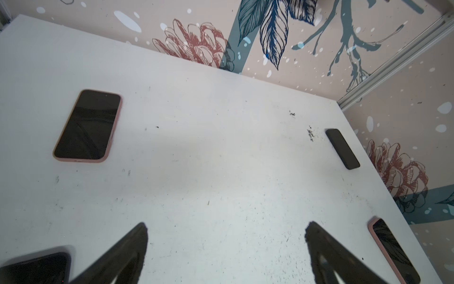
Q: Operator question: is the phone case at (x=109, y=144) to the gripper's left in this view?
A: yes
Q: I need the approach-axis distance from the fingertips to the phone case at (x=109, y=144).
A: 20.6 centimetres
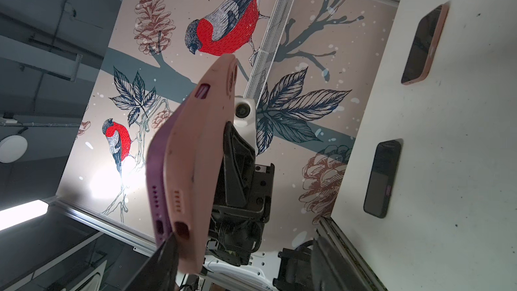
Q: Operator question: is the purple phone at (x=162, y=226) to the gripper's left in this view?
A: yes
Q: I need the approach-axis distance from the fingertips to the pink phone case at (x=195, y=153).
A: 1.2 centimetres
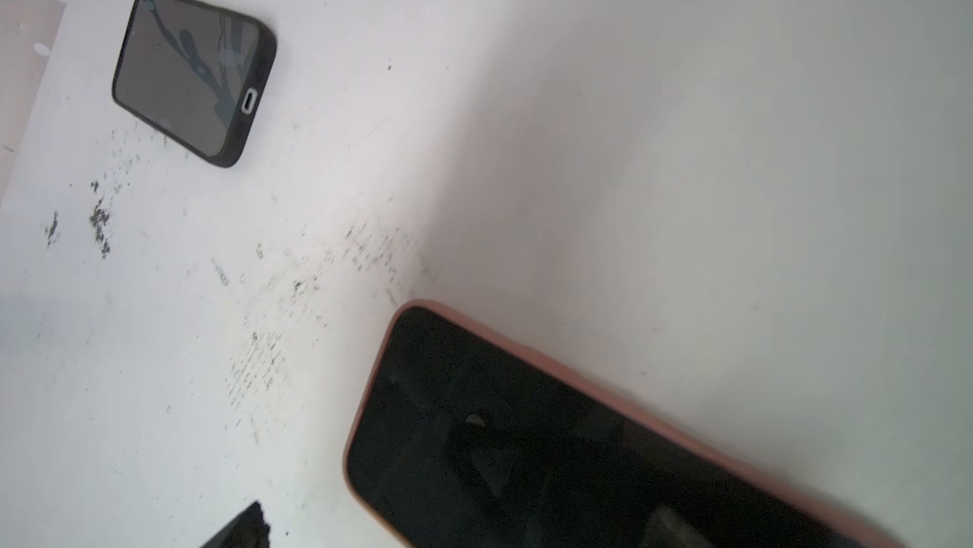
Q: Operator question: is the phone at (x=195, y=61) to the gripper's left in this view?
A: yes
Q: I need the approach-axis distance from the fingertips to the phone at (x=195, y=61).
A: 19.5 centimetres
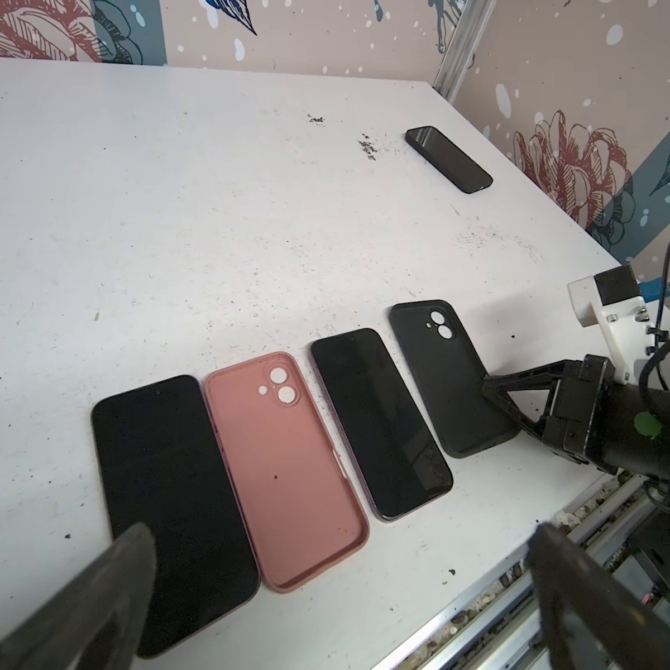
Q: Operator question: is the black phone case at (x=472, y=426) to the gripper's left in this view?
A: no
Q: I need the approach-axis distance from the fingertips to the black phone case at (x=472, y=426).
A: 19.7 centimetres
